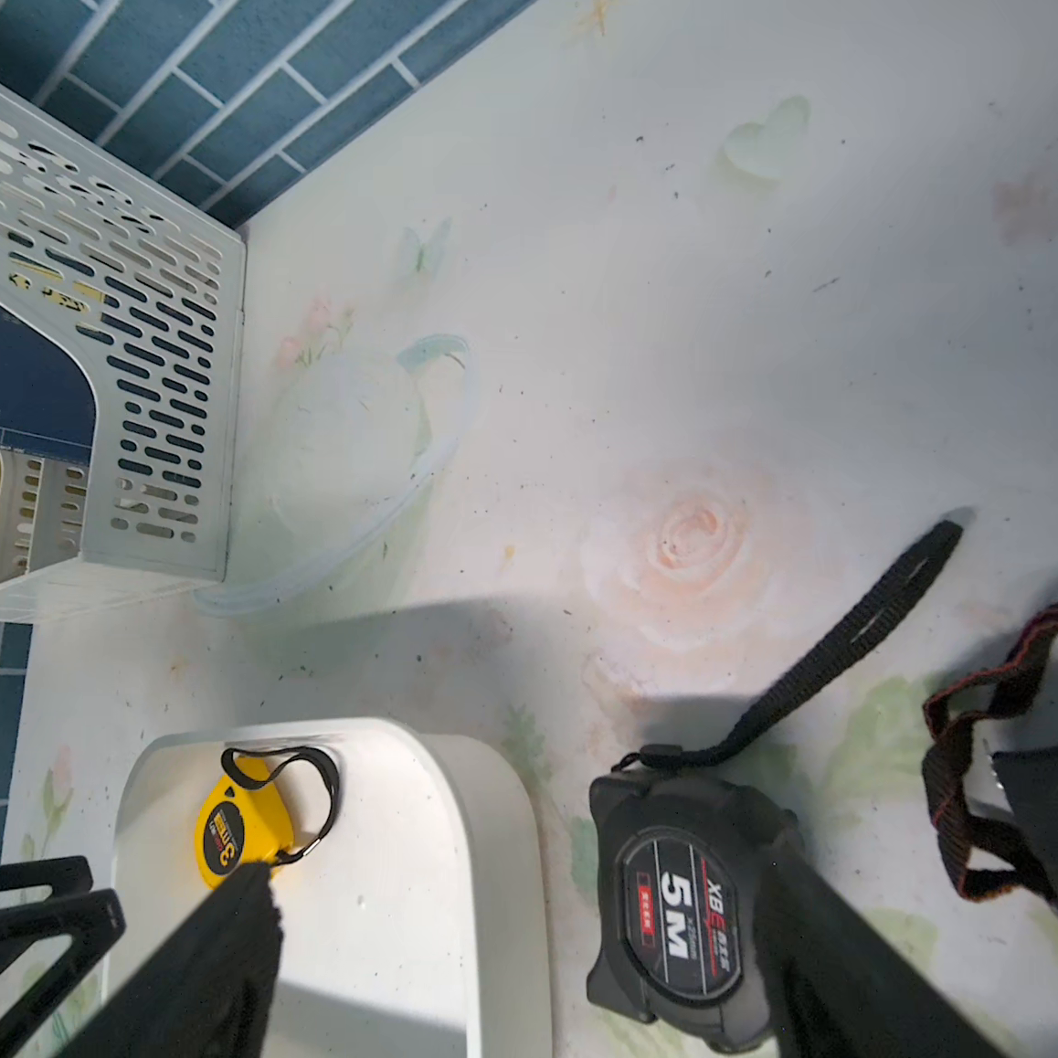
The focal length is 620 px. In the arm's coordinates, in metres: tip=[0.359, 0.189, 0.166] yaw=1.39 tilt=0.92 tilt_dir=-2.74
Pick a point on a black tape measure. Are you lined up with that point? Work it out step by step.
Black tape measure: at (688, 831)
Spot straight below the gripper: (730, 797)
Error right in the image ≈ -0.012 m
Error up in the image ≈ -0.009 m
Image right, in the arm's axes = (cos(yaw), sin(yaw)) = (cos(1.39), sin(1.39)) = (0.180, 0.984)
Image up, in the arm's axes = (-sin(yaw), cos(yaw)) = (-0.984, 0.180)
Move = error right · image right + error up · image up = -0.012 · (0.180, 0.984) + (-0.009) · (-0.984, 0.180) = (0.007, -0.013) m
Target = tip + move = (0.359, 0.189) + (0.007, -0.013) = (0.366, 0.176) m
Distance to move = √(0.007² + (-0.013)²) = 0.015 m
Lined up (within 0.02 m)? 0.015 < 0.02, so yes
